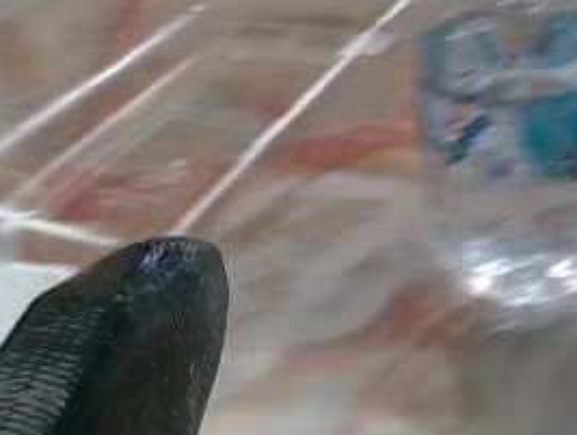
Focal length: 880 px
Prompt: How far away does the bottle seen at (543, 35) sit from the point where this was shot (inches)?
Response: Approximately 7.0 in.

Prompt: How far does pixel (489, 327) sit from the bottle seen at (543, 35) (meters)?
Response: Around 0.080 m.

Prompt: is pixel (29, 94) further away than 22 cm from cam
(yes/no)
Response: yes

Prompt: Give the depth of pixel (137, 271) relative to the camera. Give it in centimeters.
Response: 8.9 cm or so.

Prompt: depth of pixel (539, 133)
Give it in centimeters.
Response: 18.8 cm, roughly.

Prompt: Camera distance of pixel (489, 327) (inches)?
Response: It's about 8.7 in away.

